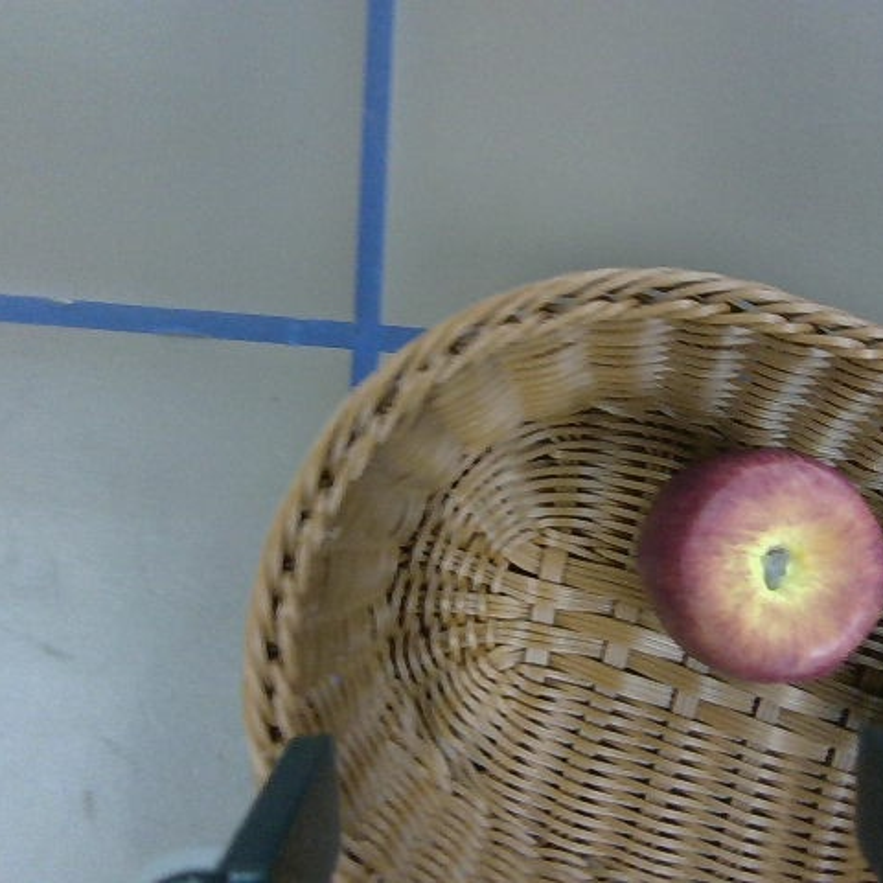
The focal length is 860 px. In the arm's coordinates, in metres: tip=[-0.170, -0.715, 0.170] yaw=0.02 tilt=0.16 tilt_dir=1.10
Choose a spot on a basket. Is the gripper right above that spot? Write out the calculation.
Basket: at (453, 617)
Going straight down, the gripper lands at: (534, 623)
Gap right in the image ≈ -0.029 m
Gap up in the image ≈ 0.004 m
Image right, in the arm's axes = (cos(yaw), sin(yaw)) = (cos(0.02), sin(0.02)) = (1.000, 0.020)
Image up, in the arm's axes = (-sin(yaw), cos(yaw)) = (-0.020, 1.000)
Move = gap right × image right + gap up × image up = -0.029 × (1.000, 0.020) + 0.004 × (-0.020, 1.000) = (-0.029, 0.003) m
Target = tip + move = (-0.170, -0.715) + (-0.029, 0.003) = (-0.199, -0.712) m
Distance to move = √((-0.029)² + 0.003²) = 0.029 m
Lined up (within 0.02 m)? 0.029 ≥ 0.02, so no
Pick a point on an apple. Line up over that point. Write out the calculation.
Apple: at (764, 547)
Going straight down, the gripper lands at: (534, 623)
Gap right in the image ≈ 0.064 m
Gap up in the image ≈ 0.031 m
Image right, in the arm's axes = (cos(yaw), sin(yaw)) = (cos(0.02), sin(0.02)) = (1.000, 0.020)
Image up, in the arm's axes = (-sin(yaw), cos(yaw)) = (-0.020, 1.000)
Move = gap right × image right + gap up × image up = 0.064 × (1.000, 0.020) + 0.031 × (-0.020, 1.000) = (0.063, 0.032) m
Target = tip + move = (-0.170, -0.715) + (0.063, 0.032) = (-0.107, -0.683) m
Distance to move = √(0.063² + 0.032²) = 0.071 m
Lined up before moving (within 0.02 m)? 0.071 ≥ 0.02, so no
